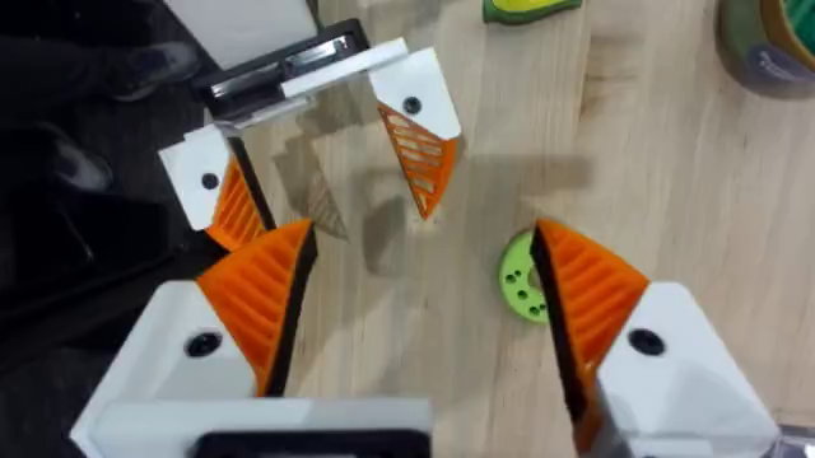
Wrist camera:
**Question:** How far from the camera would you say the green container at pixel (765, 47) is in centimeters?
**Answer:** 34.6 cm

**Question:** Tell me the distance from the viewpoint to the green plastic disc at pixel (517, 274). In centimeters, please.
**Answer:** 43.9 cm

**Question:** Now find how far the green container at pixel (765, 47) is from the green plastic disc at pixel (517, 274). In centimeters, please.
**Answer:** 26.0 cm

